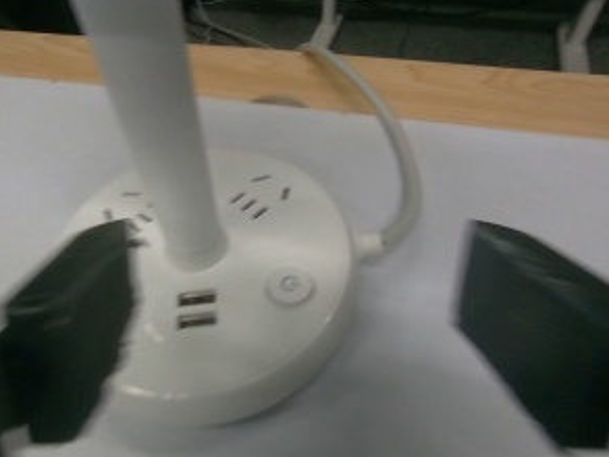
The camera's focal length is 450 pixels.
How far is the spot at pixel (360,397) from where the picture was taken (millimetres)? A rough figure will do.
165
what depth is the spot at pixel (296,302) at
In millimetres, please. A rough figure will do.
151
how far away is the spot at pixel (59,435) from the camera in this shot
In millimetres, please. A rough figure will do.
64
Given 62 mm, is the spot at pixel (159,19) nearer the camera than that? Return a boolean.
false
